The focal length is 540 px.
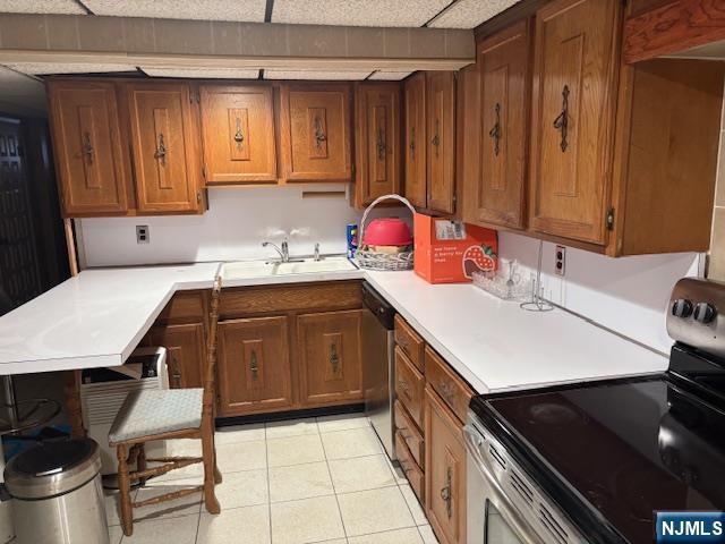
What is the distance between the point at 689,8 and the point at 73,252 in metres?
3.20

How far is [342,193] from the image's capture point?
11.6ft

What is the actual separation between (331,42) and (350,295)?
1.39 metres

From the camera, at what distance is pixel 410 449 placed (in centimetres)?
236

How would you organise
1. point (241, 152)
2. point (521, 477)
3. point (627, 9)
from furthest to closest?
point (241, 152) > point (627, 9) > point (521, 477)

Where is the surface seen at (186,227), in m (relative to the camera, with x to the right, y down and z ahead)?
(-1.11, -0.28, 3.40)

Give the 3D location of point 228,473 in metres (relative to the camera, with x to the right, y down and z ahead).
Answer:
(-0.66, 1.00, 2.68)

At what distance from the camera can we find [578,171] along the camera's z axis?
5.31 feet

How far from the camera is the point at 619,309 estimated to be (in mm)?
1880

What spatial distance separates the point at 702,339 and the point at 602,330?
623 mm

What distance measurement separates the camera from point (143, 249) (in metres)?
3.38

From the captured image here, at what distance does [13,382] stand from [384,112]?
2.76 m

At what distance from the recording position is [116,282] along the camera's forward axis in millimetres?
2951

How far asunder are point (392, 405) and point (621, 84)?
5.58ft

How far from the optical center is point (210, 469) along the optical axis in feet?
7.67

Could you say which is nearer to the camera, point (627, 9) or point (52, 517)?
point (627, 9)

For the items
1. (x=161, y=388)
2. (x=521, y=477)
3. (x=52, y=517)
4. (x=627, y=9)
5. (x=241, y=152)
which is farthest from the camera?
(x=241, y=152)

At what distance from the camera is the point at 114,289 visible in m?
2.80

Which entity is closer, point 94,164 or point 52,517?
point 52,517

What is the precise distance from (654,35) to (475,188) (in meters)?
1.09

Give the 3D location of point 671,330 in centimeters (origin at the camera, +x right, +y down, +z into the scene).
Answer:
(82, 15, 143)

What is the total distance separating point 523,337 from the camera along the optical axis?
1898mm

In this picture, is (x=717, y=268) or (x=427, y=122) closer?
(x=717, y=268)
